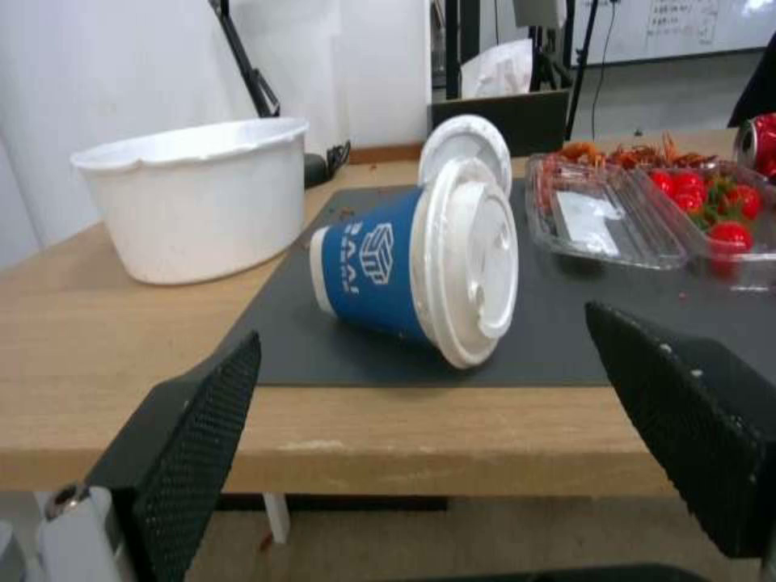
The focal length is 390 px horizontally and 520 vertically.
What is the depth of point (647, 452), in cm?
17.8
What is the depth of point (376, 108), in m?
0.754
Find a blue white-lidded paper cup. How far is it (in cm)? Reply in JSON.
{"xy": [421, 269], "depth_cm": 20.0}
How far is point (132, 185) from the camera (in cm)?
33.3
